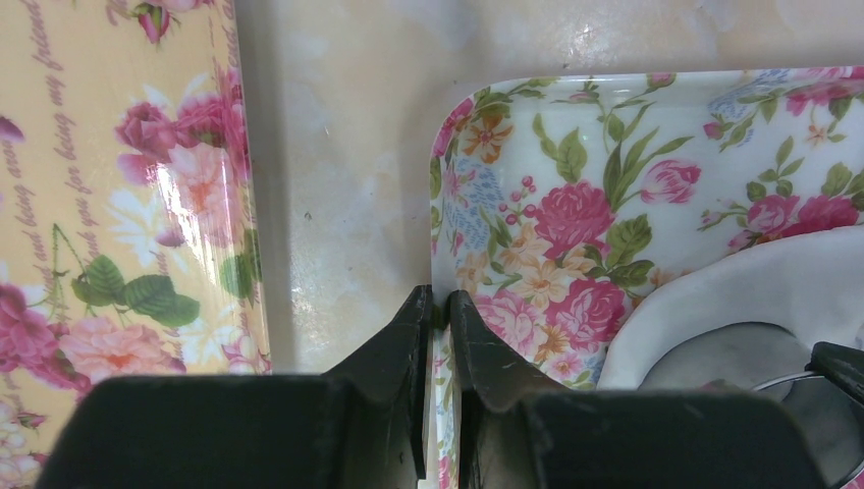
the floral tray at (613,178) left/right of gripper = Right
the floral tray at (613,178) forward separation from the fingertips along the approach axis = 2.6 centimeters
